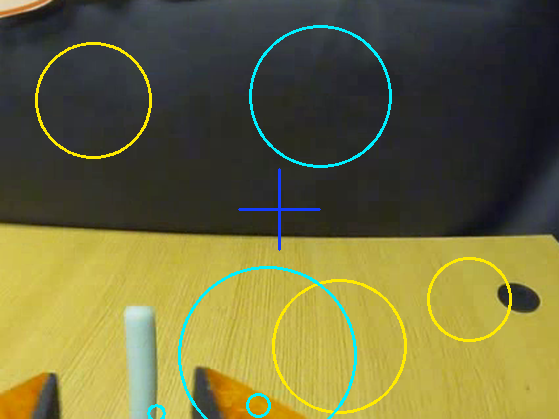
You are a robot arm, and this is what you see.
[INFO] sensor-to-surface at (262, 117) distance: 0.501 meters
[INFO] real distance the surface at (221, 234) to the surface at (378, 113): 0.272 meters
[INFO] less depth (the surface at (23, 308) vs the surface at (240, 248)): the surface at (23, 308)
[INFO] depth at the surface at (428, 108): 0.508 meters
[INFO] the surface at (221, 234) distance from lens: 0.562 meters
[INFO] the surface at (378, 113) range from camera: 0.507 meters
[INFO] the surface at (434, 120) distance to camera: 0.516 meters
